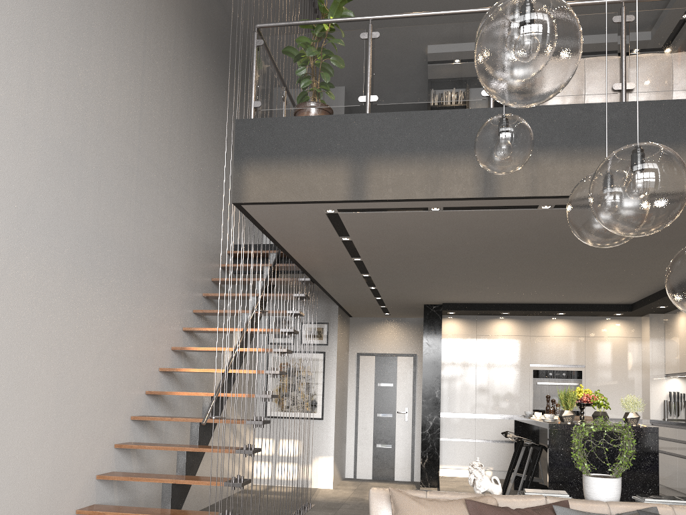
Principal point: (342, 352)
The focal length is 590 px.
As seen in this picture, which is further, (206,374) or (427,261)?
(206,374)

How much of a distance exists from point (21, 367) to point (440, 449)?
590 centimetres

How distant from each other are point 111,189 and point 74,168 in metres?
0.50

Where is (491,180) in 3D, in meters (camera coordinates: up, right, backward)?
(1.12, 0.96, -3.80)

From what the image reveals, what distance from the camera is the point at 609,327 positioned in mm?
8128

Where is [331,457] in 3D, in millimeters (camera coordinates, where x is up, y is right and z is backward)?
(-1506, -159, -8451)

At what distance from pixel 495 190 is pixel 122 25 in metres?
3.41

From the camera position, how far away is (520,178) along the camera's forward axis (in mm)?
3775

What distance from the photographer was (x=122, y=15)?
4.83m

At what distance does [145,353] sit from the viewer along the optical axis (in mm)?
5316

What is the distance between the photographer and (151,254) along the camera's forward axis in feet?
17.7

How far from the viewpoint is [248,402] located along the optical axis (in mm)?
8277

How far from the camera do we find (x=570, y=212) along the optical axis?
1815 mm

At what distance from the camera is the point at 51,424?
13.2 ft

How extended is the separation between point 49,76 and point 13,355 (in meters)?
1.90

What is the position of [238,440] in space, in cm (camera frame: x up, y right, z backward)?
(-117, -140, -791)

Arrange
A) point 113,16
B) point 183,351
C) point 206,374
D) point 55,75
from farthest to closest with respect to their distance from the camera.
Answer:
point 206,374
point 183,351
point 113,16
point 55,75

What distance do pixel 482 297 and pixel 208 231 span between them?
3.49 m

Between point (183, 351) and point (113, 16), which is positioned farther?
point (183, 351)

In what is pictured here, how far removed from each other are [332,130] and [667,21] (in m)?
2.26

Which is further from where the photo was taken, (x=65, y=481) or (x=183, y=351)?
(x=183, y=351)

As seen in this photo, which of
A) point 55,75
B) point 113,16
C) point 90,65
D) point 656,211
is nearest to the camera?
point 656,211

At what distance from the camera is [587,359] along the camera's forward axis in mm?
8134
